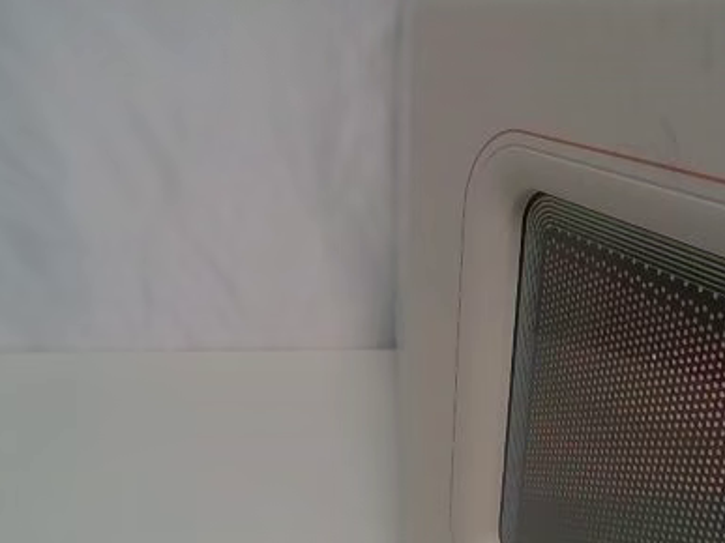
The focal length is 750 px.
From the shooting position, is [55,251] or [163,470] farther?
[55,251]

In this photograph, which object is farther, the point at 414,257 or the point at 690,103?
the point at 414,257

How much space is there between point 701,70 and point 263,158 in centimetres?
41.5

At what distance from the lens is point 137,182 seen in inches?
20.95

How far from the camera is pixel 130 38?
0.498 m

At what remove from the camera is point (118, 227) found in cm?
54.4

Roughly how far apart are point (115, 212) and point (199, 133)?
0.083 meters

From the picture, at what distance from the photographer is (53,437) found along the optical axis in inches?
18.01

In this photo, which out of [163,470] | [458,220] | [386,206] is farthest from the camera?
[386,206]

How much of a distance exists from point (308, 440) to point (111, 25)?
0.288 metres

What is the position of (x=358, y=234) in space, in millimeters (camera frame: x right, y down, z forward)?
(-1, -26, 547)

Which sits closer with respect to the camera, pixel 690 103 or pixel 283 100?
pixel 690 103

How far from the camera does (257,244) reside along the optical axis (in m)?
0.550

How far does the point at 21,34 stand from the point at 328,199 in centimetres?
21.5

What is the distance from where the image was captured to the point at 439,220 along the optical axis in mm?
235

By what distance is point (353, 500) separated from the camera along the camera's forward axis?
39.8 centimetres

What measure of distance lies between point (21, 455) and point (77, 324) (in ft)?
0.478

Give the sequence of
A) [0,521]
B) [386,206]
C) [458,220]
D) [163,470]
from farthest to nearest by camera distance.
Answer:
[386,206] → [163,470] → [0,521] → [458,220]

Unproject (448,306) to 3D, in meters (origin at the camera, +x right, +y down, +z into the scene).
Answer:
(0.028, 0.011, 0.239)

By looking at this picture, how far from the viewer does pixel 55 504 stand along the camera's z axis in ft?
1.299

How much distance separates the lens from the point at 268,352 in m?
0.571

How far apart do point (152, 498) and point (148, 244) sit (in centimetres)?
20.7

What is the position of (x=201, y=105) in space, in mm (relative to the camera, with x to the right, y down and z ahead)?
(-105, -109, 514)
